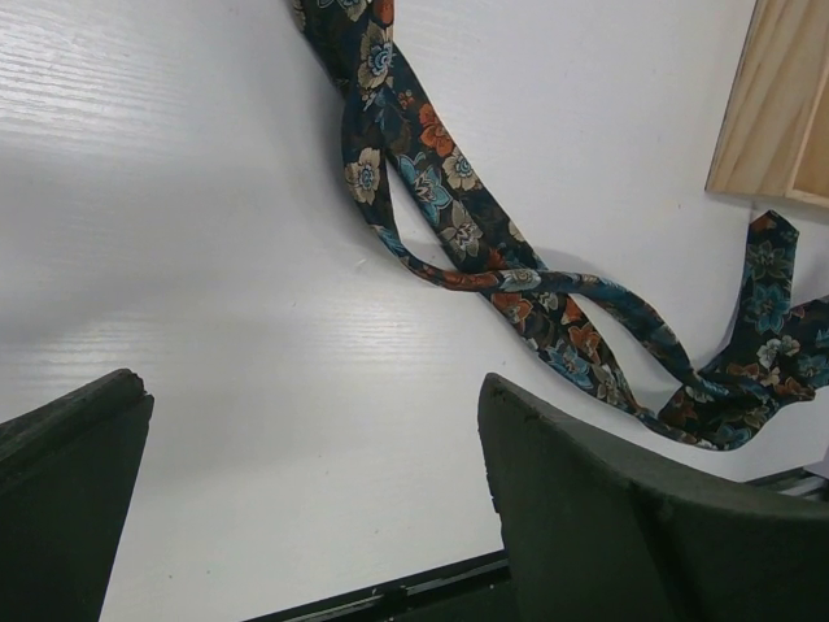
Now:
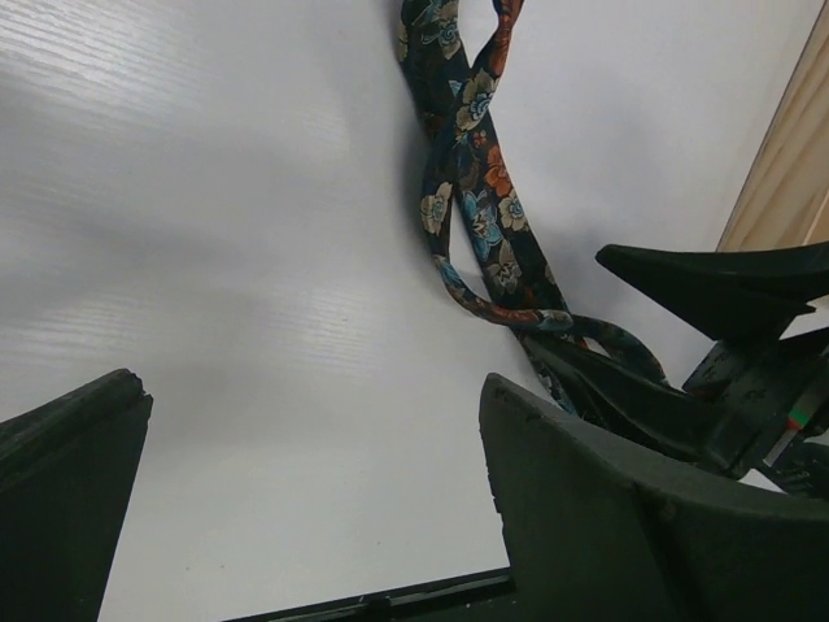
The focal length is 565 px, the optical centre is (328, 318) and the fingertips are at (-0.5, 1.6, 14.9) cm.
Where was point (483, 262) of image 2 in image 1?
[436, 228]
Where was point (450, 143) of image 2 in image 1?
[360, 105]
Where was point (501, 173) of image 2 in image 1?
[439, 132]
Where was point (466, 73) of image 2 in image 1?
[361, 29]
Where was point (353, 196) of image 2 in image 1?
[277, 177]
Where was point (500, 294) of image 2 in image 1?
[461, 258]
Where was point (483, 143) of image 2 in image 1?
[410, 103]
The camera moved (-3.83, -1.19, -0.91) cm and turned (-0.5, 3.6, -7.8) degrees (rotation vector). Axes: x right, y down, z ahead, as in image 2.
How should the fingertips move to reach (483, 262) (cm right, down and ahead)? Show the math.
In image 1: (436, 228)
Lens distortion: small
With the camera's turn undone = (436, 228) rotated by (0.5, -3.6, 7.8) degrees = (411, 237)
Disparity in x = 411 − 483 = -72 px
Pixels from centre = 411 − 328 = 83 px
Depth = (focal length × move right − pixels from centre × move ahead) ÷ disparity = (565 × (-3.83) − 83 × (-0.91)) ÷ (-72) = (-2163.95 − (-75.53)) ÷ (-72) = -2088.42 ÷ (-72) = 29.0 cm
Right of the camera = (x − centre x) × depth ÷ focal length = (483 − 328) × 29.0 ÷ 565 = 8.0 cm
Down from the camera = (y − centre y) × depth ÷ focal length = (262 − 318) × 29.0 ÷ 565 = -2.9 cm
Offset = (right, down, depth) − fingertips = (8.0, -2.9, 29.0) − (-0.5, 1.6, 14.9) = (8.5, -4.5, 14.1) cm
Would closing now pinch that exact spot? no
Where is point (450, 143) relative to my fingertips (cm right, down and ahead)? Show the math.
In image 1: (360, 105)
Lens distortion: small
With the camera's turn undone = (360, 105) rotated by (0.5, -3.6, 7.8) degrees = (354, 104)
Disparity in x = 354 − 450 = -96 px
Pixels from centre = 354 − 328 = 26 px
Depth = (focal length × move right − pixels from centre × move ahead) ÷ disparity = (565 × (-3.83) − 26 × (-0.91)) ÷ (-96) = (-2163.95 − (-23.66)) ÷ (-96) = -2140.29 ÷ (-96) = 22.3 cm
Right of the camera = (x − centre x) × depth ÷ focal length = (450 − 328) × 22.3 ÷ 565 = 4.8 cm
Down from the camera = (y − centre y) × depth ÷ focal length = (143 − 318) × 22.3 ÷ 565 = -6.9 cm
Offset = (right, down, depth) − fingertips = (4.8, -6.9, 22.3) − (-0.5, 1.6, 14.9) = (5.3, -8.5, 7.4) cm
Would closing now pinch that exact spot? no
